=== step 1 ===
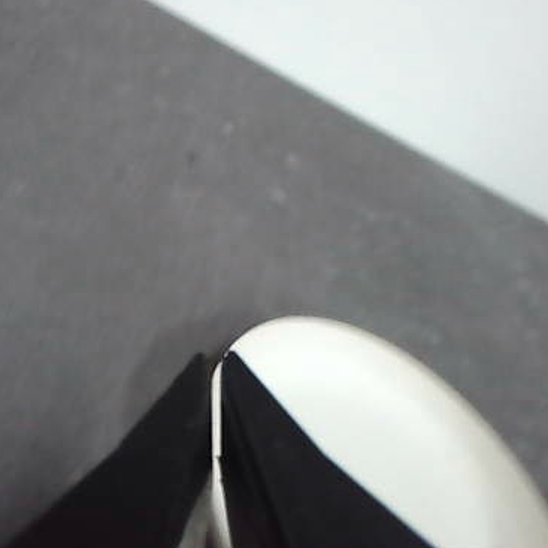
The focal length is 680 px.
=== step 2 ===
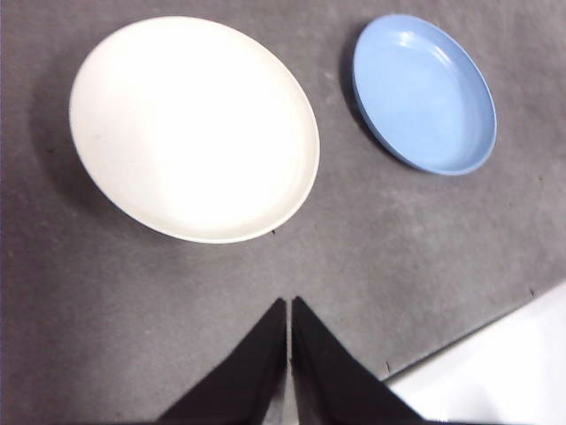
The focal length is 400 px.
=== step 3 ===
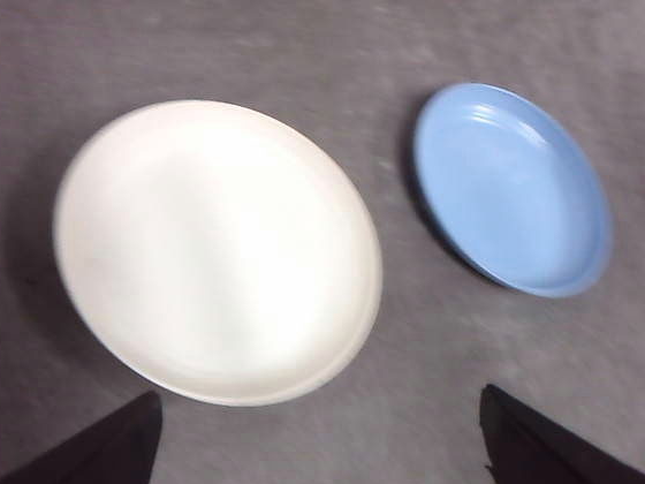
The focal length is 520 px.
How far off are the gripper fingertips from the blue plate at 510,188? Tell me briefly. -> It's 41.5 centimeters.
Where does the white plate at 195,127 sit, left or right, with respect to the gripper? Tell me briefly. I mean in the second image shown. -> Left for the white plate at 195,127.
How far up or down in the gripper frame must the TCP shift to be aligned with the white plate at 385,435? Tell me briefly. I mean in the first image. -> Looks like 17.0 centimeters down.
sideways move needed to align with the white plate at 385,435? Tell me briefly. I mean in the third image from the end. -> 8.9 centimeters right, roughly.
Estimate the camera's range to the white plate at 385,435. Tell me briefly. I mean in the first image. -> Somewhere near 36.4 centimeters.
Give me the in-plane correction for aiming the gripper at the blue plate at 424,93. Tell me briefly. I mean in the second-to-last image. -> About 16.2 centimeters right and 3.6 centimeters up.
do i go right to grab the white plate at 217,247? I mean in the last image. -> No.
